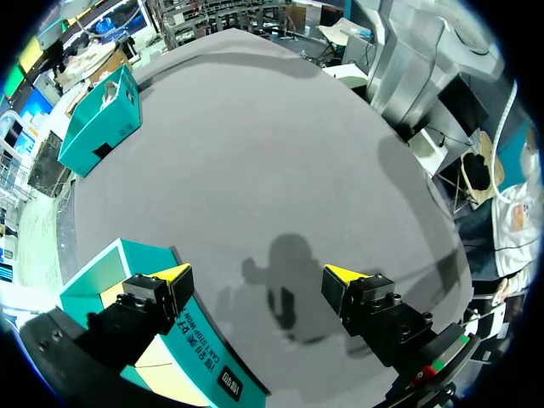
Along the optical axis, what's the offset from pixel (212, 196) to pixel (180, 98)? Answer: By about 10.8 cm.
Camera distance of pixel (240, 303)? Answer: Somewhere near 27.4 cm.
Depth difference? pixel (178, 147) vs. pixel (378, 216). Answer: Pixel (178, 147) is 7.0 cm farther back.
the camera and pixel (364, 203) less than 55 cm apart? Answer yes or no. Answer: yes
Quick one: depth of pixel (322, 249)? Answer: Looks like 29.8 cm.
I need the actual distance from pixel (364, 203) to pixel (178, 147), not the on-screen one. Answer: About 42.8 cm, straight-line.
